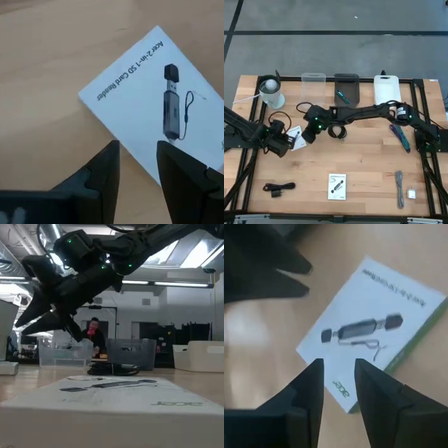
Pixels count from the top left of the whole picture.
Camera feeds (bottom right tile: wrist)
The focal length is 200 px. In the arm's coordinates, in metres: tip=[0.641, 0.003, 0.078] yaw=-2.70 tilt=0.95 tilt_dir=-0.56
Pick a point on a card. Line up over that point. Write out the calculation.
Card: at (371, 330)
Spot straight below the gripper: (385, 386)
Offset right in the picture ≈ -0.001 m
Offset up in the picture ≈ 0.043 m
Picture right, in the arm's axes = (cos(yaw), sin(yaw)) = (cos(-2.70), sin(-2.70)) = (-0.904, -0.427)
Picture up, in the arm's axes = (-sin(yaw), cos(yaw)) = (0.427, -0.904)
Move = offset right × picture right + offset up × picture up = -0.001 × (-0.904, -0.427) + 0.043 × (0.427, -0.904) = (0.019, -0.038) m
Target = tip + move = (0.641, 0.003) + (0.019, -0.038) = (0.660, -0.035) m
Distance to move = √(0.019² + (-0.038)²) = 0.042 m
Lined up before moving (within 0.02 m)? 0.042 ≥ 0.02, so no
